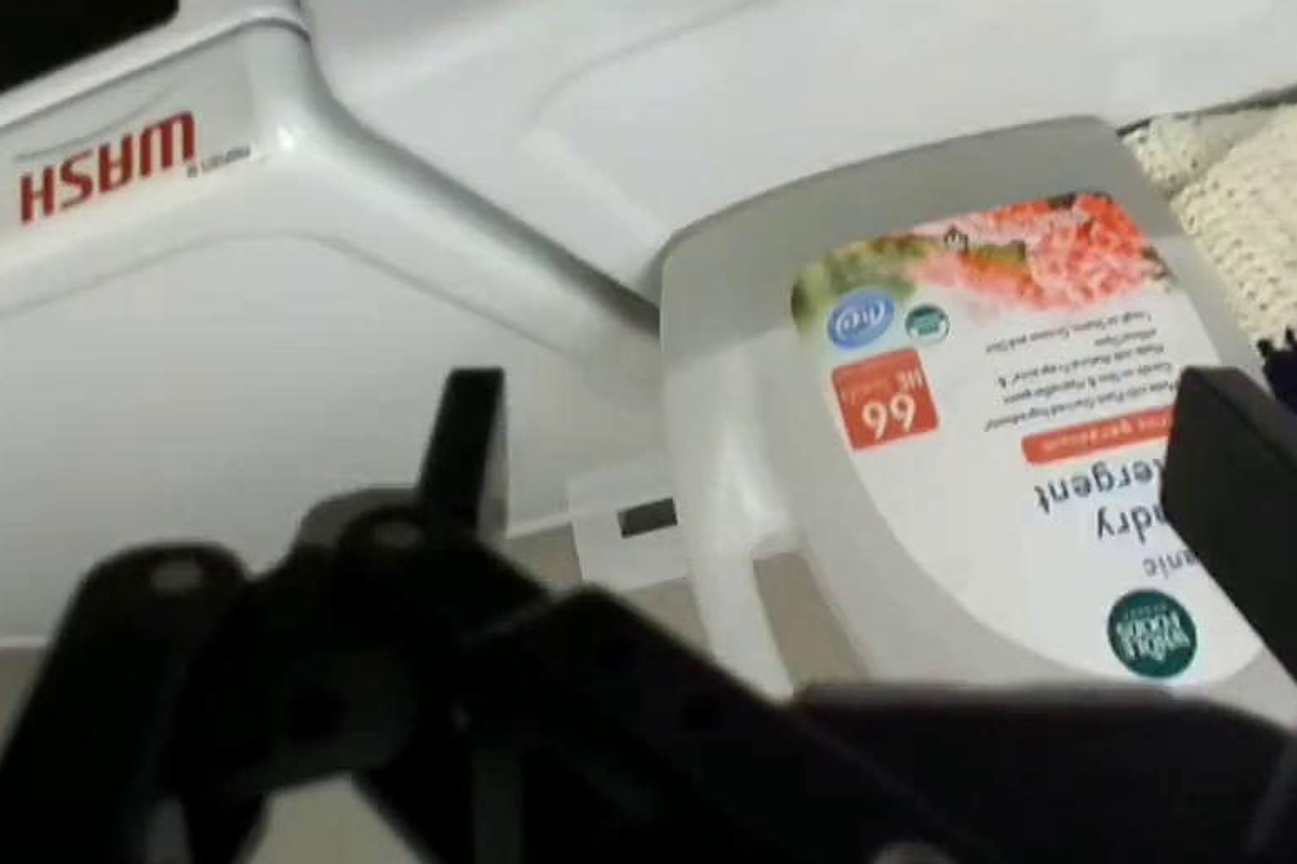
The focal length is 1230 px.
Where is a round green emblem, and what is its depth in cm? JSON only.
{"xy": [1150, 637], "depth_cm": 32.8}
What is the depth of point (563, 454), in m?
0.730
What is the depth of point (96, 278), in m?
0.361
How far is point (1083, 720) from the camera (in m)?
0.094
